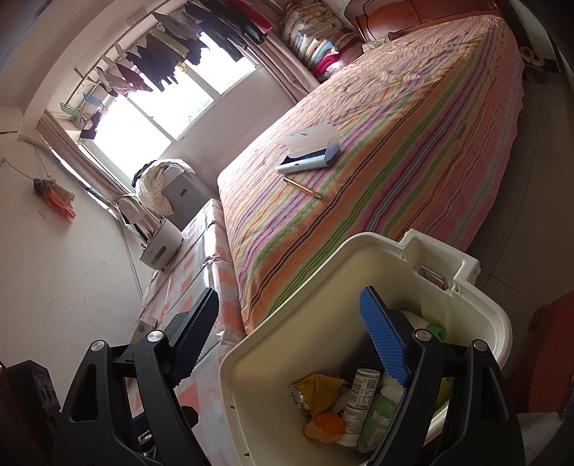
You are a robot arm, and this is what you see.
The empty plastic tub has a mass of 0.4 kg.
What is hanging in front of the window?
Clothes on a rack
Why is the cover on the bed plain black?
The cover isn't plain black; it has colourful stripes.
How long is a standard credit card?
A standard credit card is about 8.6 centimetres long.
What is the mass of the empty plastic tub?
0.4 kg
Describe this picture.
A robot gripper is over a pale plastic tub holding bottles and packets, beside a bed with a striped cover in a room with laundry hung by a window.
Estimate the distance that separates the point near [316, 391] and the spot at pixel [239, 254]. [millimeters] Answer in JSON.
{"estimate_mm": 264}
